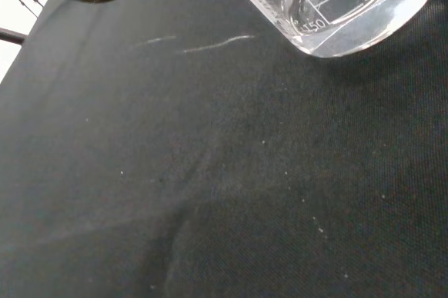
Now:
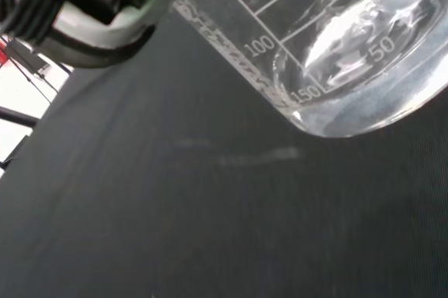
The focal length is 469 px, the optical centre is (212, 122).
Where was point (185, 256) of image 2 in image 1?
[150, 135]
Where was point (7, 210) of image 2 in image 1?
[1, 120]
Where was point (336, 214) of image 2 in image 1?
[274, 82]
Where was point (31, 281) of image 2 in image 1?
[23, 175]
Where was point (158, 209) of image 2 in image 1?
[130, 100]
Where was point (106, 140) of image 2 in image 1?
[86, 46]
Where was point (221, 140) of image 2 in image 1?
[185, 32]
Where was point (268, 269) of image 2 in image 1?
[216, 135]
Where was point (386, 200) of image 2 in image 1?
[315, 63]
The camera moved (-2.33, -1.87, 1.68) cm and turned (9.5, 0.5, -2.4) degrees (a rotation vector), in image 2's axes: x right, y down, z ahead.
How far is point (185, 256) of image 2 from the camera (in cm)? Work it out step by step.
In image 1: (150, 135)
Lens distortion: small
Without the rotation = (150, 135) rotated by (-9.5, -0.5, 2.4) degrees = (143, 211)
Parallax in y = 211 - 256 = -45 px
Pixels from centre = 211 - 122 = 89 px
Depth = (focal length · move down - pixels from centre · move ahead) / parallax = (469 · (-1.87) - 89 · 1.68) / (-45) = (-877.03 - 149.52) / (-45) = -1026.55 / (-45) = 22.8 cm
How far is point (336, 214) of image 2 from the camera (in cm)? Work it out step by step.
In image 1: (274, 82)
Lens distortion: small
Without the rotation = (274, 82) rotated by (-9.5, -0.5, 2.4) degrees = (270, 162)
Parallax in x = 270 - 336 = -66 px
Pixels from centre = 270 - 212 = 58 px
Depth = (focal length · move right - pixels from centre · move ahead) / parallax = (469 · (-2.33) - 58 · 1.68) / (-66) = (-1092.77 - 97.44) / (-66) = -1190.21 / (-66) = 18.0 cm
